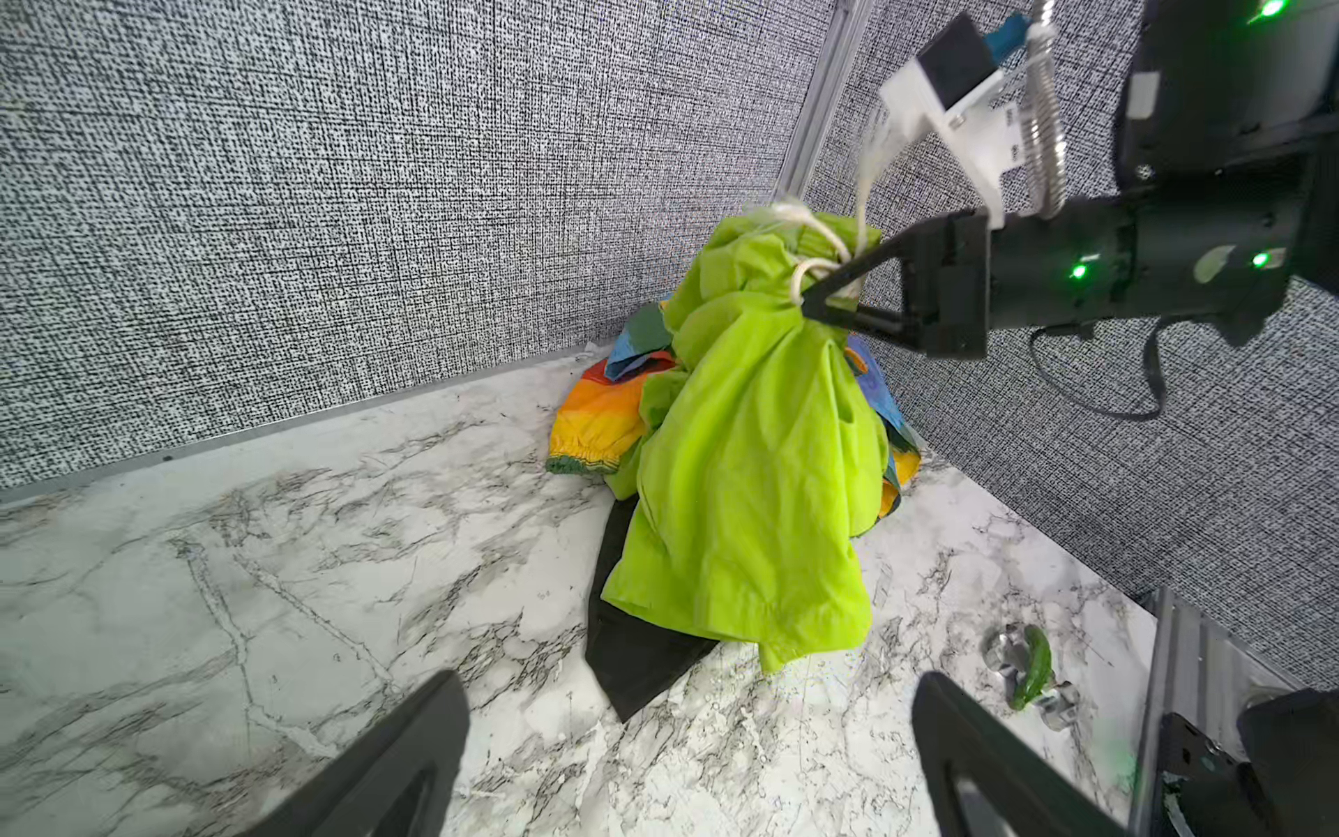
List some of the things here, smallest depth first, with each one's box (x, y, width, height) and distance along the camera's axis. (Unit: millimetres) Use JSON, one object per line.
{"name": "shiny metal object", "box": [1021, 0, 46, 219], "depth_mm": 209}
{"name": "black cloth", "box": [585, 496, 131, 227], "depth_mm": 362}
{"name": "green pepper", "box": [1009, 625, 43, 86], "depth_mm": 425}
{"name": "shiny metal object", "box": [982, 623, 98, 108], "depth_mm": 447}
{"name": "multicolored cloth", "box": [546, 352, 129, 122], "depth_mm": 484}

